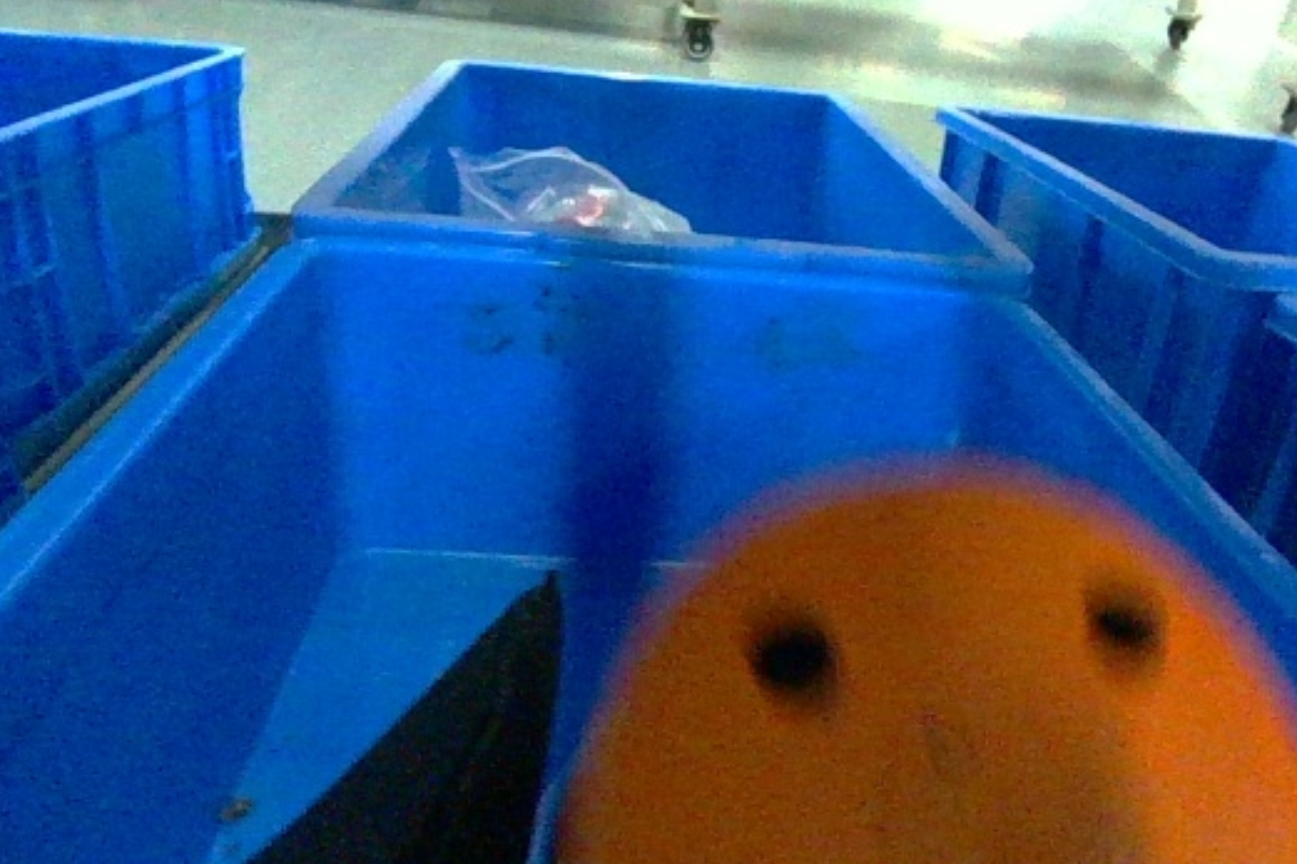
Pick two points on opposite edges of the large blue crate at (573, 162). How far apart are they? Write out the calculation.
Physical size ~ 35.2 cm
Endpoints: (360, 145), (955, 195)
Size in the image = sqrt((955 - 360)**2 + (195 - 145)**2) = 597 px
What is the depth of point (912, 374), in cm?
47.7
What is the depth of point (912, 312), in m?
0.464
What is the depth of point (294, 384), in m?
0.397
